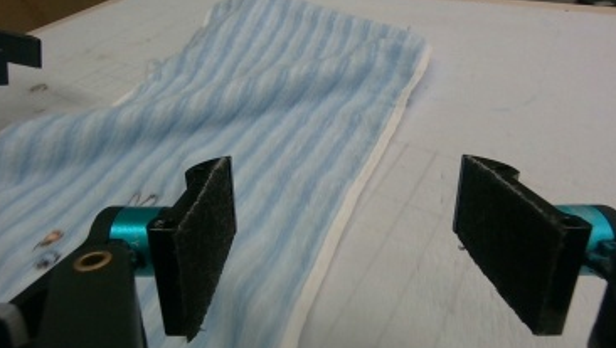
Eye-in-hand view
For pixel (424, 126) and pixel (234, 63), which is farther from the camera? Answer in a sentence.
Pixel (234, 63) is deeper.
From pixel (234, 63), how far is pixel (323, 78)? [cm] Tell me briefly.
~10.7 centimeters
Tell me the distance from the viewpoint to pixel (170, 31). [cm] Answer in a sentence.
Its depth is about 44.0 centimeters.
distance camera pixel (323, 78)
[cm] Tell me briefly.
Estimated at 29.0 centimeters.
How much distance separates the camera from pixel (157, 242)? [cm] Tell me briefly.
6.8 centimeters or so.
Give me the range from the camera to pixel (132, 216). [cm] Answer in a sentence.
It's 7.7 centimeters away.
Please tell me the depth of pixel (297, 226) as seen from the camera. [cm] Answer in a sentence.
It's roughly 19.9 centimeters from the lens.
